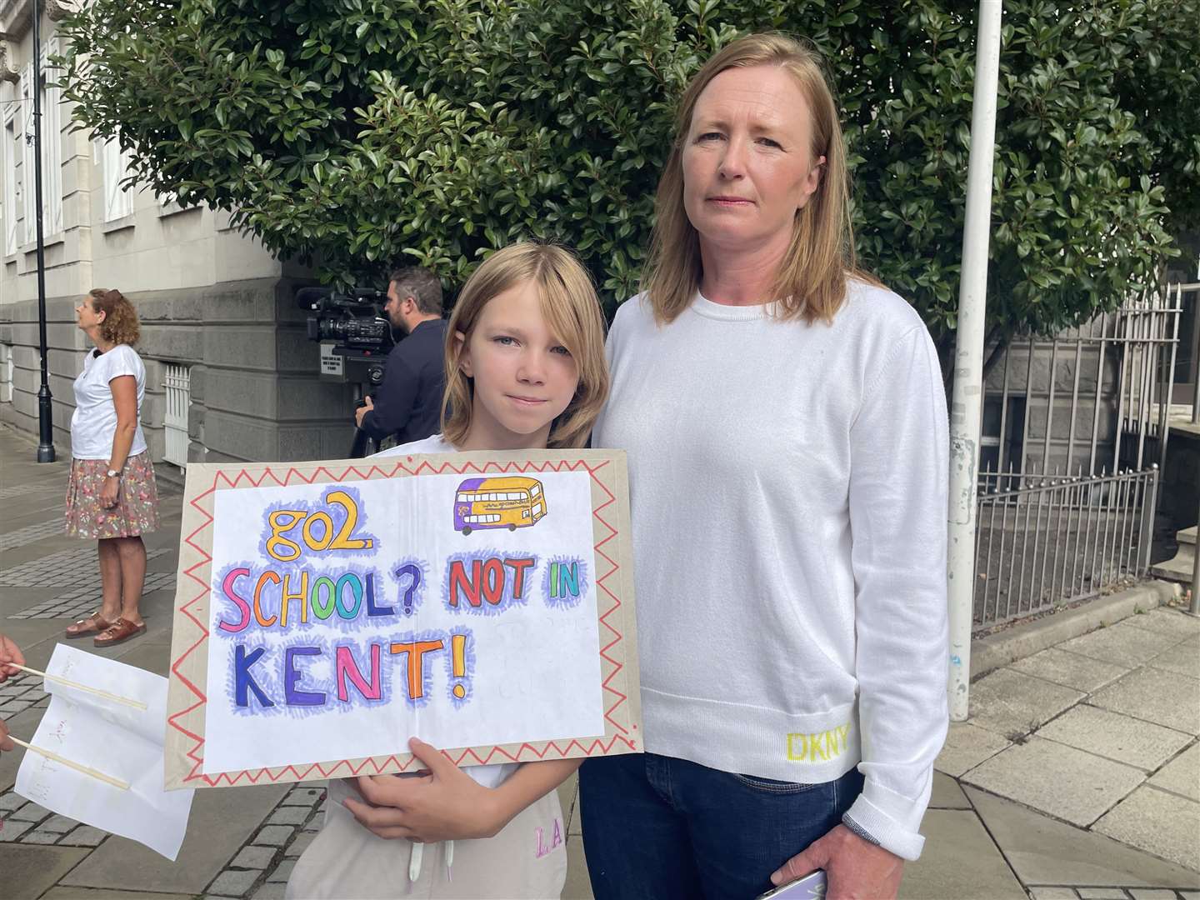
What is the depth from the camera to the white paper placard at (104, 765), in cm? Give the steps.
Edges: (25, 747), (192, 800)
Real size parallel to the image plane ≈ 28.5 cm
Size in pixels = √((192 − 25)² + (800 − 747)²) = 175 px
Focal length ≈ 1000 px
Distance = focal length × real size ÷ size in pixels = 1000 × 28.5 ÷ 175 = 162.9 cm
